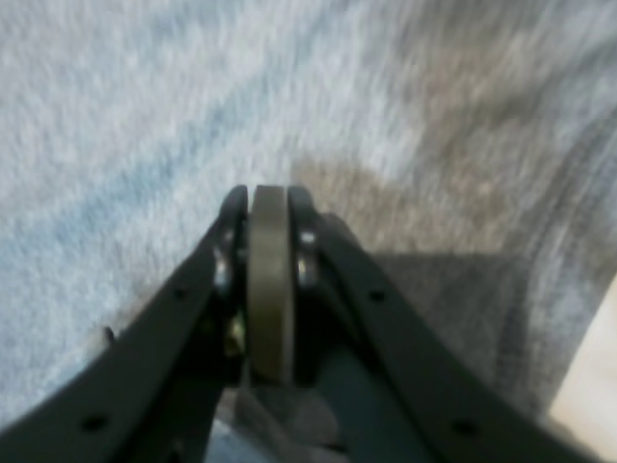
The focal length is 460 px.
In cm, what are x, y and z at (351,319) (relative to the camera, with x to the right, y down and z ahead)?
(0.7, 1.5, 8.0)

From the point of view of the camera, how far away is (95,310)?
6.65 inches

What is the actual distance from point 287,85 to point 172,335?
95 mm

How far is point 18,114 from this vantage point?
6.62 inches

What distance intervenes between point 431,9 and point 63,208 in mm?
139

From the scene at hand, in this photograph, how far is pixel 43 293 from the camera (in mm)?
174

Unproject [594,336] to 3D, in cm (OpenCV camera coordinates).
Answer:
(7.5, 2.8, 12.5)

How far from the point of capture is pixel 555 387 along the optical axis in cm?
13.0

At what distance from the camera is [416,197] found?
13.7cm

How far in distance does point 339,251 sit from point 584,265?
7.4cm

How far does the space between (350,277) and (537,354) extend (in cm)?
7.6

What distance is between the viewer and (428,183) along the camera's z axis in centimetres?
13.5

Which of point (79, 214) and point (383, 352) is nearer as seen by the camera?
point (383, 352)

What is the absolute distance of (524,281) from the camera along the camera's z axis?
5.17 inches

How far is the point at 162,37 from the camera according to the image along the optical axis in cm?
15.0

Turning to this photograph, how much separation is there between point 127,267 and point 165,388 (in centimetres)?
11.2

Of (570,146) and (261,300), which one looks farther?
(570,146)

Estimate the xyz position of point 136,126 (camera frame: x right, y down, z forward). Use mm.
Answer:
(-59, -36, 156)

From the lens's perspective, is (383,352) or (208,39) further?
(208,39)

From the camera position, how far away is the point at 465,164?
0.133m

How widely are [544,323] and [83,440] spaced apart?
0.396 ft
